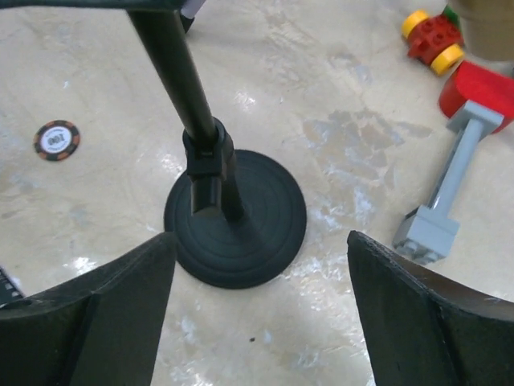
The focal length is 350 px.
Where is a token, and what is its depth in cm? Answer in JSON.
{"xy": [58, 137], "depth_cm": 31.1}
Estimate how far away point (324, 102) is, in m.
0.324
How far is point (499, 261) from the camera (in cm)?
27.8
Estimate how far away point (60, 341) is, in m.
0.064
